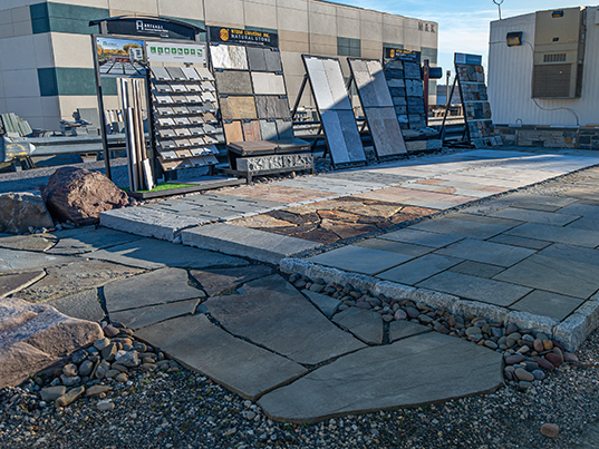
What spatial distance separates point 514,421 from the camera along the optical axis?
86.5 inches

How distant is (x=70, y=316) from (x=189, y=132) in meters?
5.49

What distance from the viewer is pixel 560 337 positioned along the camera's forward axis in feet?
8.92

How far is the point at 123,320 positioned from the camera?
3.31 m

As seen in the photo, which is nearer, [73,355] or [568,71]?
[73,355]

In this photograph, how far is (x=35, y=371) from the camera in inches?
107

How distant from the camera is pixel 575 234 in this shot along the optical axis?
4.62m

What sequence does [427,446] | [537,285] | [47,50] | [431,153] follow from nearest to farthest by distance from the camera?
[427,446], [537,285], [431,153], [47,50]

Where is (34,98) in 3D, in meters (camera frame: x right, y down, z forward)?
(-9.16, -4.37, 19.44)

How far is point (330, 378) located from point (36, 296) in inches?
91.1

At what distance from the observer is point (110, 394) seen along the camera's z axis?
8.42ft

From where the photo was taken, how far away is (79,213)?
240 inches

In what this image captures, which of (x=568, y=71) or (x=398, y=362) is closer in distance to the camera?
(x=398, y=362)

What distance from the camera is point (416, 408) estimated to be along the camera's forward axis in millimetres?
2293

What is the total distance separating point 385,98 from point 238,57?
3510 mm

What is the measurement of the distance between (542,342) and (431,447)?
1.02m

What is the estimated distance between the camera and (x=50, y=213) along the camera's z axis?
621cm

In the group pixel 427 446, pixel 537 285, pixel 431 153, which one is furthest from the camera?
pixel 431 153

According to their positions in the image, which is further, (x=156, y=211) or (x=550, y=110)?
(x=550, y=110)

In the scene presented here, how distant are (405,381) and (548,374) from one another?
72 centimetres

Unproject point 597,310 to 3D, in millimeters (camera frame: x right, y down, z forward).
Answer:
(1706, 493, 2958)

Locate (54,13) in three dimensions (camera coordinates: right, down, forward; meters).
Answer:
(-7.92, -6.84, 18.15)

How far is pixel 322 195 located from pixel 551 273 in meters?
3.78
